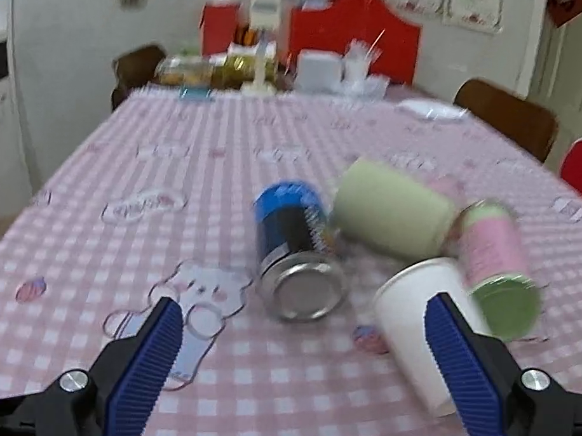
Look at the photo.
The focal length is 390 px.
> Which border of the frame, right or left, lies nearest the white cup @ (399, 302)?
Right
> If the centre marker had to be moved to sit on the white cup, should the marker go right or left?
Right
